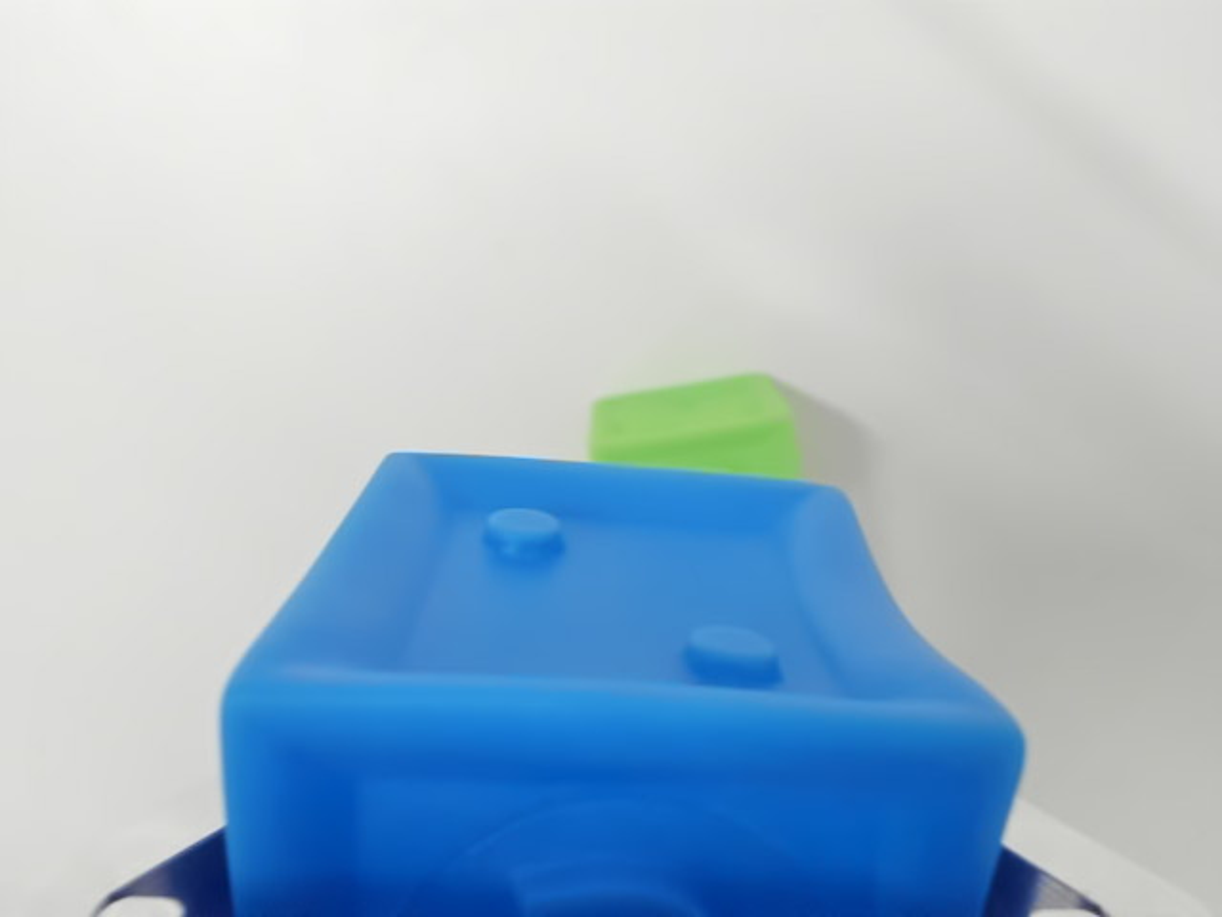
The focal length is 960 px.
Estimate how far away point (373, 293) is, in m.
0.286
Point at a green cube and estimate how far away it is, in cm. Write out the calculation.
Pixel: (722, 425)
Opposite edges: (592, 426), (793, 426)
Size in pixels = 793 − 592 = 201 px
Actual size ≈ 5.5 cm
Distance = focal length × actual size ÷ size in pixels = 960 × 5.5 ÷ 201 = 26.3 cm
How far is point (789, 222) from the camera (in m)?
0.282
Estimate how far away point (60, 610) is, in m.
0.312
